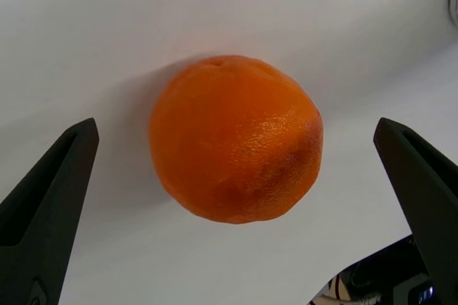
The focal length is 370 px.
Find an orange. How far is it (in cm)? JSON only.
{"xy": [236, 137], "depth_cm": 13.3}
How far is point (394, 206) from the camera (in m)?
0.289
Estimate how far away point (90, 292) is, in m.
0.227
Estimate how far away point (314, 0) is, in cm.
19.6
